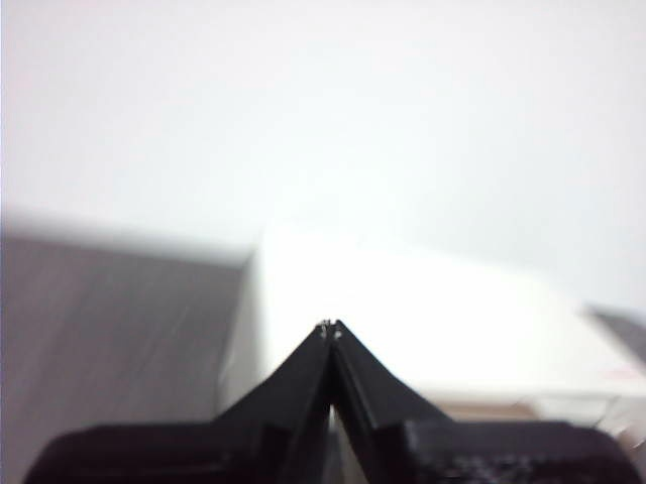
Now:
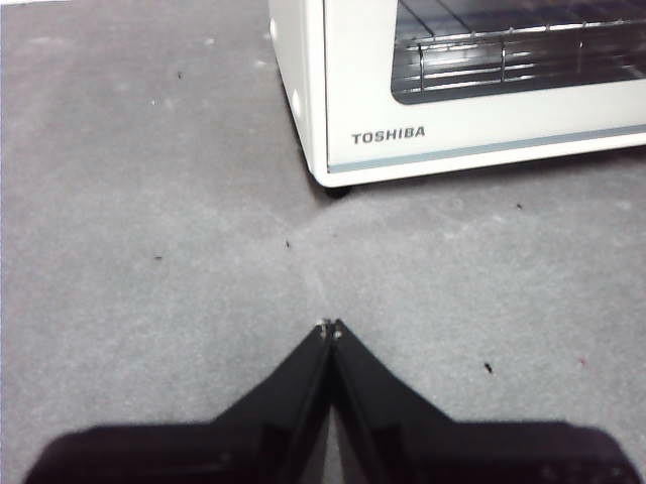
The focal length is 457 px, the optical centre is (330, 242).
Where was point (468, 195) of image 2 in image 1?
out of view
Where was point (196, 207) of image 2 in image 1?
out of view
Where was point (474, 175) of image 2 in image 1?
out of view
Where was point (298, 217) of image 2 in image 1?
out of view
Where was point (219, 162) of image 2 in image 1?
hidden
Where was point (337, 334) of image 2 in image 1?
on the gripper
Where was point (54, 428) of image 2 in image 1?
out of view
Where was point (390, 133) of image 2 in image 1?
out of view
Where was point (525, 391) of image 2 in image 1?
out of view
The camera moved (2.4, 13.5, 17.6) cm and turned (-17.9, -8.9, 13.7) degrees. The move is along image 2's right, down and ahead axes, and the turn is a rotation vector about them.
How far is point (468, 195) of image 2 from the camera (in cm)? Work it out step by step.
Match in image 1: out of view, so can't triangulate
Depth by eye ≈ 29.2 cm
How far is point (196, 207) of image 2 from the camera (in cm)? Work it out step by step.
Match in image 1: out of view, so can't triangulate
Depth by eye ≈ 28.7 cm
